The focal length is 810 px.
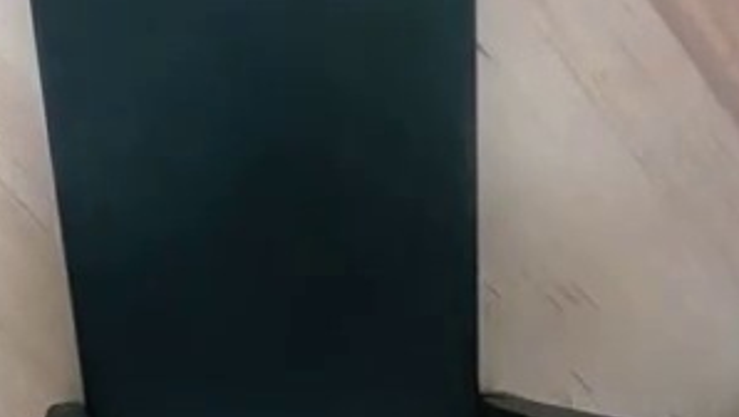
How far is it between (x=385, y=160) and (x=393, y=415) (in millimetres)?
31

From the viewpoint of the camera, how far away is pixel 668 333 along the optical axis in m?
0.116

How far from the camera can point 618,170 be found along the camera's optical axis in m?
0.111

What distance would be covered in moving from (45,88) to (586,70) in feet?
0.216

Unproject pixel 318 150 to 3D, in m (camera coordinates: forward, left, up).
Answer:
(0.094, 0.006, 0.007)

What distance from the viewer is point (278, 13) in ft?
0.298

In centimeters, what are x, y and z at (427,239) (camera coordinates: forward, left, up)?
(9.7, -0.6, -0.4)

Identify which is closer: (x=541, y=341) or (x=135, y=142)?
(x=135, y=142)

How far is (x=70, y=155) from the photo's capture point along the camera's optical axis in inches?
3.53

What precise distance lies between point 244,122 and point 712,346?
71mm

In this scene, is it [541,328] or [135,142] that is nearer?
[135,142]

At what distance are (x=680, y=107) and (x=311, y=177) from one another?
4.9 centimetres

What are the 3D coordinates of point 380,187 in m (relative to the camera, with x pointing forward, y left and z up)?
(0.095, -0.001, 0.002)

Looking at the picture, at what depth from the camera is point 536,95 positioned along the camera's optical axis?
10.8 cm

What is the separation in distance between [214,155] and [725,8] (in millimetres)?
65

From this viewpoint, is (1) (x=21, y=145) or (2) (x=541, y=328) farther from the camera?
(2) (x=541, y=328)

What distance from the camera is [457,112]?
0.314 ft

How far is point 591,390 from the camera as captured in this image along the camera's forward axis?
11.5 centimetres

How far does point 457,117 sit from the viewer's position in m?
0.096

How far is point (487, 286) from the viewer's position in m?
0.111
